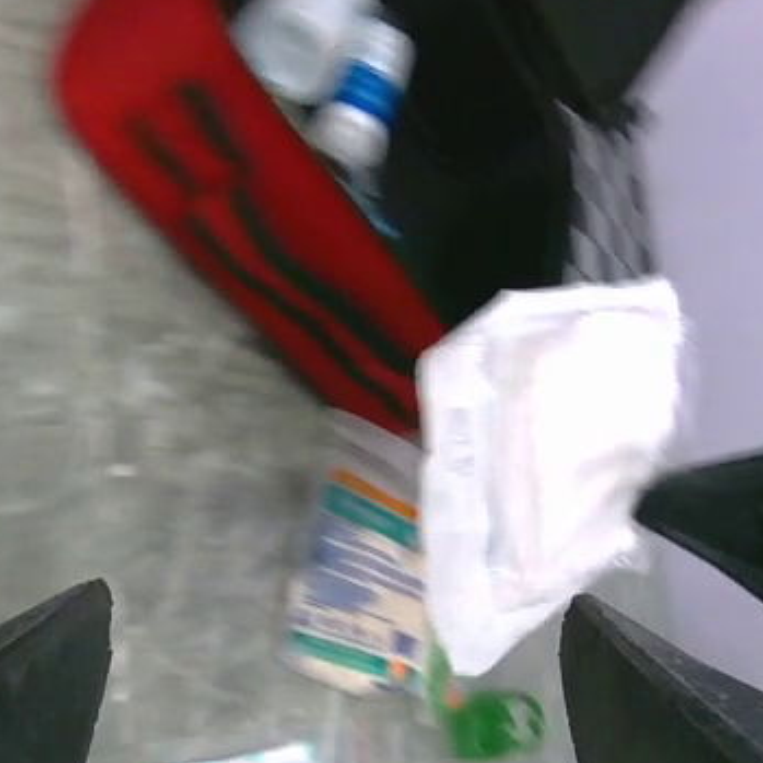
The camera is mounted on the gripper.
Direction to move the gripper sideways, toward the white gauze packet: right.
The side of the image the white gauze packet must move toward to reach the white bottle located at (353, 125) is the left.
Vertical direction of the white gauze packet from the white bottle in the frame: down
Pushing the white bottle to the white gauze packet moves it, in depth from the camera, closer
